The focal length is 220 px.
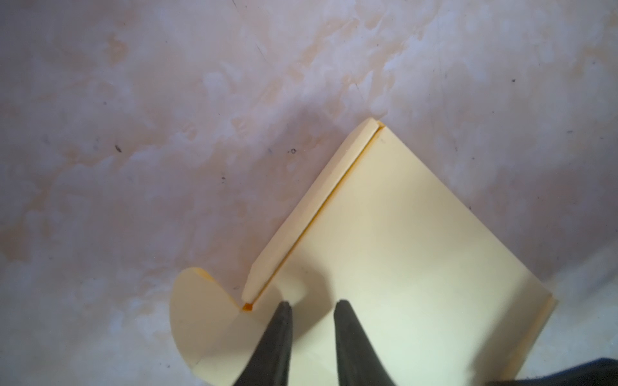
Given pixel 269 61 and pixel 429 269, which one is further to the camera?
pixel 269 61

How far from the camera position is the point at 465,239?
4.56 inches

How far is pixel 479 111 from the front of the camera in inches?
6.42

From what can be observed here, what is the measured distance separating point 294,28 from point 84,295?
19.5cm

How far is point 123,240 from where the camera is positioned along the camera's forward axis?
0.127 metres

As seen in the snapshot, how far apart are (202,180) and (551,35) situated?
0.281 m

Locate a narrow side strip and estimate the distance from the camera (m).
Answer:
[311, 214], 0.102 m

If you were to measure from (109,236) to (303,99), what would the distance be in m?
0.138

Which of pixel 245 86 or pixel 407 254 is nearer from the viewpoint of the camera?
pixel 407 254

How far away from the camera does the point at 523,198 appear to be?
17.2 cm

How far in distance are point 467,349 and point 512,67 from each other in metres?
0.189

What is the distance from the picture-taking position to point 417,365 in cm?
11.2

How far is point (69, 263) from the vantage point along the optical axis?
4.85 inches

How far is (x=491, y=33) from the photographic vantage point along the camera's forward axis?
16.3cm

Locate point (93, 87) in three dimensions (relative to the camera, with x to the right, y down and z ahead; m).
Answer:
(-0.124, -0.055, 0.122)

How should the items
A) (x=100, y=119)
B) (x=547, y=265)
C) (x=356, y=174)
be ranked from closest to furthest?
(x=356, y=174) < (x=100, y=119) < (x=547, y=265)

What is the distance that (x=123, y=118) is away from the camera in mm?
125

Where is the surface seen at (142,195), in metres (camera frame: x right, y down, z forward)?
(-0.101, 0.003, 0.128)
